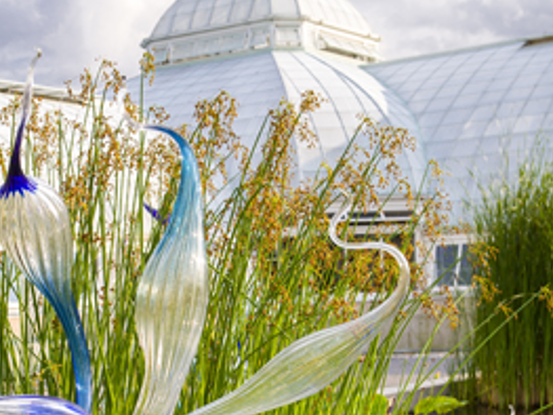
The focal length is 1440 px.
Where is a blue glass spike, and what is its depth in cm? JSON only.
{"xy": [45, 243], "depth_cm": 290.3}
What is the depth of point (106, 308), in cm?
374.3
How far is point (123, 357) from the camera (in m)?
3.740
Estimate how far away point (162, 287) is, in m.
2.839
